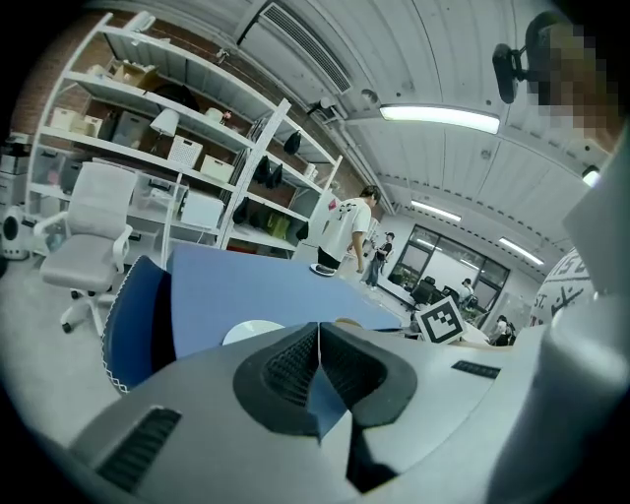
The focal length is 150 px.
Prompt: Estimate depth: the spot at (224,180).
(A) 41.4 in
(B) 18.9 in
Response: A

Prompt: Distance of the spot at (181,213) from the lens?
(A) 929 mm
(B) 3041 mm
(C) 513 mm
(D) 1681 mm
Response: A

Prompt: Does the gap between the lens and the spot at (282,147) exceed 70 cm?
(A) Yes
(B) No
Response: A

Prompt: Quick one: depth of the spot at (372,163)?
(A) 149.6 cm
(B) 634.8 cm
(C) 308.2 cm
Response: C

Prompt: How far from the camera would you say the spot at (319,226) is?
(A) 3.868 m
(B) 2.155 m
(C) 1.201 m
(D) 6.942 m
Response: B

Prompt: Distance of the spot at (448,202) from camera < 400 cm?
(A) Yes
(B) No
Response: A

